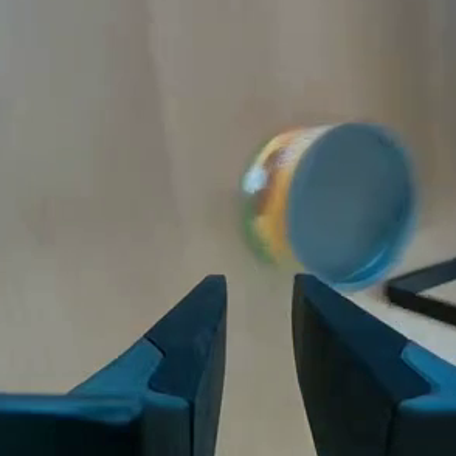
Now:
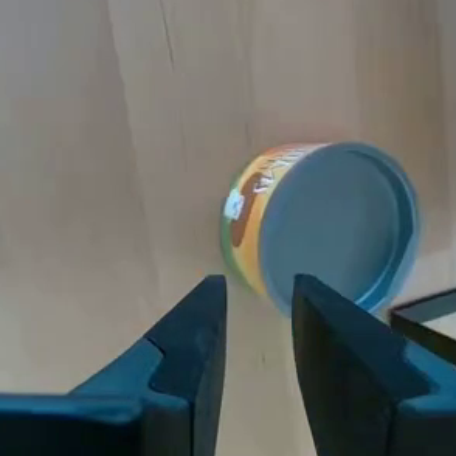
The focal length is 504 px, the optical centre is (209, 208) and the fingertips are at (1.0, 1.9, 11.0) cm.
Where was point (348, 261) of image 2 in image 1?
[359, 229]
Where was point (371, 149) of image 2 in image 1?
[377, 129]
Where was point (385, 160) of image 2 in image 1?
[390, 138]
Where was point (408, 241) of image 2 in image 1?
[407, 214]
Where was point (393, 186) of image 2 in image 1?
[396, 162]
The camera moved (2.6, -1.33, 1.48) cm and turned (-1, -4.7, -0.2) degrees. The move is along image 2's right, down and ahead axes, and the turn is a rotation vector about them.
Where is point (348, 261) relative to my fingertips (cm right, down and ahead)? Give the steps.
In image 1: (359, 229)
Lens distortion: small
With the camera's turn undone = (359, 229) rotated by (1, 4.7, 0.2) degrees = (405, 221)
Shift in x = 405 − 348 = 57 px
Pixels from centre = 405 − 209 = 196 px
Depth = (focal length × move right − pixels from centre × move ahead) ÷ shift = (504 × 2.6 − 196 × 1.48) ÷ 57 = (1310.4 − 290.08) ÷ 57 = 1020.32 ÷ 57 = 17.9 cm
Right of the camera = (x − centre x) × depth ÷ focal length = (348 − 209) × 17.9 ÷ 504 = 4.9 cm
Down from the camera = (y − centre y) × depth ÷ focal length = (261 − 208) × 17.9 ÷ 504 = 1.9 cm
From the fingertips = (right, down, depth) − fingertips = (4.9, 1.9, 17.9) − (1.0, 1.9, 11.0) = (3.9, 0.0, 6.9) cm
Between the fingers? no
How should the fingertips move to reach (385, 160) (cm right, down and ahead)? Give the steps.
In image 1: (390, 138)
Lens distortion: small
With the camera's turn undone = (390, 138) rotated by (1, 4.7, 0.2) degrees = (439, 127)
Shift in x = 439 − 385 = 54 px
Pixels from centre = 439 − 209 = 230 px
Depth = (focal length × move right − pixels from centre × move ahead) ÷ shift = (504 × 2.6 − 230 × 1.48) ÷ 54 = (1310.4 − 340.4) ÷ 54 = 970 ÷ 54 = 18.0 cm
Right of the camera = (x − centre x) × depth ÷ focal length = (385 − 209) × 18.0 ÷ 504 = 6.3 cm
Down from the camera = (y − centre y) × depth ÷ focal length = (160 − 208) × 18.0 ÷ 504 = -1.7 cm
From the fingertips = (right, down, depth) − fingertips = (6.3, -1.7, 18.0) − (1.0, 1.9, 11.0) = (5.3, -3.6, 7.0) cm
Between the fingers? no
